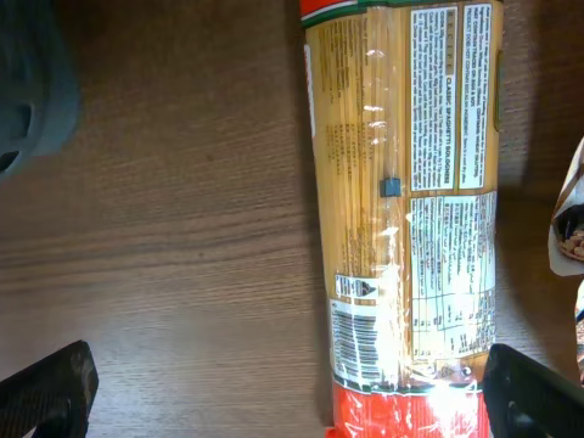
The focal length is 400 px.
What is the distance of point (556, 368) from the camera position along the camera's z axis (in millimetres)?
213

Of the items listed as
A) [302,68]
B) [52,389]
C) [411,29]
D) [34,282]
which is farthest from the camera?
[34,282]

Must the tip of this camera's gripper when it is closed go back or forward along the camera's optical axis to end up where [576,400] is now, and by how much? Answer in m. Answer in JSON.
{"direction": "back", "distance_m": 0.029}

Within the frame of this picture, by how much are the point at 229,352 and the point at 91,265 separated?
10.8 centimetres

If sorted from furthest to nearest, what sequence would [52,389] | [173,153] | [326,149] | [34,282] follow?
[34,282] > [173,153] > [326,149] > [52,389]

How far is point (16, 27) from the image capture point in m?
0.188

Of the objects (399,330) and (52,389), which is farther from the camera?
(399,330)

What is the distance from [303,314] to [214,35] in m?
0.165

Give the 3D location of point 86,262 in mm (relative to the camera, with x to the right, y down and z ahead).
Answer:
(-136, 29, 261)

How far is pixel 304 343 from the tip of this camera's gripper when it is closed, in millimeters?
153

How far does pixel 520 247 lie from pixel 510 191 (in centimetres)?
3.0

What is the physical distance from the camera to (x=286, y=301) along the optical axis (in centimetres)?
23.7

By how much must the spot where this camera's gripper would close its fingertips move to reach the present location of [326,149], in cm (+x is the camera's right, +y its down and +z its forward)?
(1.7, -6.7, 9.0)

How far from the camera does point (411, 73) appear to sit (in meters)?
0.164

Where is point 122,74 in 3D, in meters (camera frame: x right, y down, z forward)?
(-0.098, -0.083, 0.226)

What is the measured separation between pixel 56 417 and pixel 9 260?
0.245 meters

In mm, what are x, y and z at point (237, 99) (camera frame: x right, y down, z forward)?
(-30, -66, 215)

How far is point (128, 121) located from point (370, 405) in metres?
0.208

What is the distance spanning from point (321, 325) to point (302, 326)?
0.039ft

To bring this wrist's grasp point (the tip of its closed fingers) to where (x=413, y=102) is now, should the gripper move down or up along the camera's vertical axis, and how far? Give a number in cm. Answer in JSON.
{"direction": "up", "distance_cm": 8.4}

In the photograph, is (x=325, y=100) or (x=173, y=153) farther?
(x=173, y=153)

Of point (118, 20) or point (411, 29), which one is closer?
point (411, 29)

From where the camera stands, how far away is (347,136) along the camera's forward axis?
177 mm

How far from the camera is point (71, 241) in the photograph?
0.852 feet

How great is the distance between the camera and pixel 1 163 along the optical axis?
0.626 feet

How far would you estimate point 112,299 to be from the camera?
264 millimetres

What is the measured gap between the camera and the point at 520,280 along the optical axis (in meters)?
0.207
